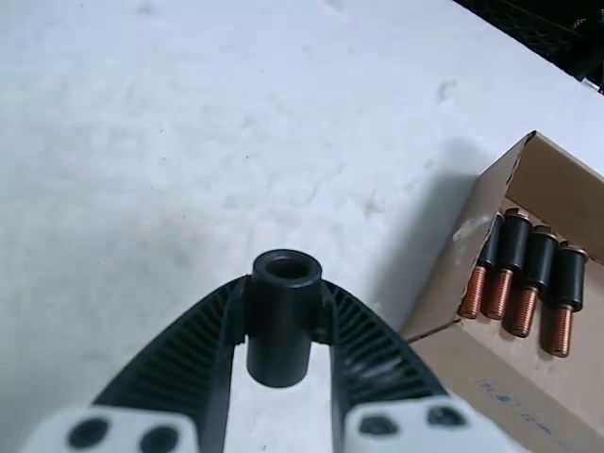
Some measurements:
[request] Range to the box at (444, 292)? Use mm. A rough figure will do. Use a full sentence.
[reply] From the lens, the box at (444, 292) is about 209 mm away.
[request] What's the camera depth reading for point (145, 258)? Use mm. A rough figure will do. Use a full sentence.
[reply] Looking through the camera, point (145, 258) is about 207 mm away.
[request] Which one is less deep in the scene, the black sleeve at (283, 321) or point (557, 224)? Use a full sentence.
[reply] Looking at the black sleeve at (283, 321) and point (557, 224), what sits nearer the lens is the black sleeve at (283, 321).
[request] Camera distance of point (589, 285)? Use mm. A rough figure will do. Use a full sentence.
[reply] In camera coordinates, point (589, 285) has a depth of 274 mm.
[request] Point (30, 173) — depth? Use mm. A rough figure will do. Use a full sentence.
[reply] In camera coordinates, point (30, 173) has a depth of 212 mm.
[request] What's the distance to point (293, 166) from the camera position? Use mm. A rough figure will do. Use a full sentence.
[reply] In this image, the depth of point (293, 166) is roughly 256 mm.
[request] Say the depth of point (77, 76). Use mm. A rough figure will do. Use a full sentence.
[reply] The distance from the camera to point (77, 76) is 246 mm.
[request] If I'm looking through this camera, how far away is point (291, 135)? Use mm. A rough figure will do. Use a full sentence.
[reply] From the lens, point (291, 135) is about 266 mm away.
